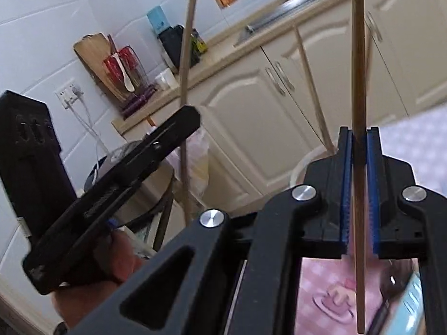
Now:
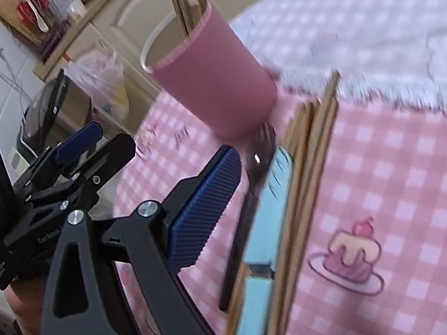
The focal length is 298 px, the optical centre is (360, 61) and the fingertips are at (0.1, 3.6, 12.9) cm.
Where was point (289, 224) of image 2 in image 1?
[422, 334]
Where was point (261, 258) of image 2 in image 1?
out of view
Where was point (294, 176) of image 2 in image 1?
[429, 297]
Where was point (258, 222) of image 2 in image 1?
[389, 330]
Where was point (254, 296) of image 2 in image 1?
out of view
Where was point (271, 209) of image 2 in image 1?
[405, 320]
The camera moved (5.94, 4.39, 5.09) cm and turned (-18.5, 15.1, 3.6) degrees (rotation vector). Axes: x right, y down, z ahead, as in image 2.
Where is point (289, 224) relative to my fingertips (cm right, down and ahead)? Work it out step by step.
In image 1: (422, 334)
Lens distortion: too large to triangulate
Depth by eye ~ 18.1 cm
Right of the camera ~ -5.0 cm
Down from the camera ~ 11.4 cm
From the fingertips = (right, down, depth) - fingertips = (-5.0, 11.4, 18.1) - (0.1, 3.6, 12.9) = (-5.1, 7.8, 5.2) cm
Is that point where the fingertips would close? no
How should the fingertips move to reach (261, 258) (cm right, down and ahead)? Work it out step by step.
In image 1: out of view, so can't triangulate
Depth by eye ~ 16.6 cm
Right of the camera ~ -6.9 cm
Down from the camera ~ 13.8 cm
From the fingertips = (right, down, depth) - fingertips = (-6.9, 13.8, 16.6) - (0.1, 3.6, 12.9) = (-7.0, 10.2, 3.7) cm
Is that point where the fingertips would close? no
